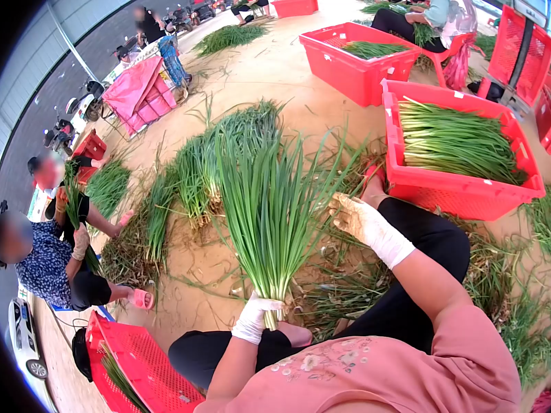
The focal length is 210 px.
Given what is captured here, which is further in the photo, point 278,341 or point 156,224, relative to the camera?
point 156,224

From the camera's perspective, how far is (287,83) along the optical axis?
1.21 m

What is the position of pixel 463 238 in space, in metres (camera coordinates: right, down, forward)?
(0.414, 0.074, 0.329)

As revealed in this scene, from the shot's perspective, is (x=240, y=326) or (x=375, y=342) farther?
(x=240, y=326)

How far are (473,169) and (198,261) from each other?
1103 mm

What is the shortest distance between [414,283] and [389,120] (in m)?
0.46

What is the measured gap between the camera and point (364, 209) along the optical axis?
0.38 m

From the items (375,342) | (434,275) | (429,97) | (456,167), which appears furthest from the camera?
(429,97)

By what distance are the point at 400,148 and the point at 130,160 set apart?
1849mm

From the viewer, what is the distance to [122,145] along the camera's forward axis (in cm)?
159.6

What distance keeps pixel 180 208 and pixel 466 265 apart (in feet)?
3.74

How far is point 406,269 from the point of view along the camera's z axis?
12.86 inches

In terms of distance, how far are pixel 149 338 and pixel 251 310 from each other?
2.547 ft

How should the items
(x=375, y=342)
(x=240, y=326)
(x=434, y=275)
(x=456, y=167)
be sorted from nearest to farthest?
(x=375, y=342)
(x=434, y=275)
(x=240, y=326)
(x=456, y=167)

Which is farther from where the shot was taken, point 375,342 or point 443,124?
point 443,124

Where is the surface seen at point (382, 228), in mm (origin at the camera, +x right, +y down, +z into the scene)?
(201, 43, 364)

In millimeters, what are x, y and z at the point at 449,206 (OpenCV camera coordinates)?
(598, 0, 548)

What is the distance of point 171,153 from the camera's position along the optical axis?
1235 mm

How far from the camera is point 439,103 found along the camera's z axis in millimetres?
554

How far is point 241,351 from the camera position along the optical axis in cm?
35.1

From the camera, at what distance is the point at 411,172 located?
46.9cm

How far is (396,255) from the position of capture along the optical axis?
340 millimetres

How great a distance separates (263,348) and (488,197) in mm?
954
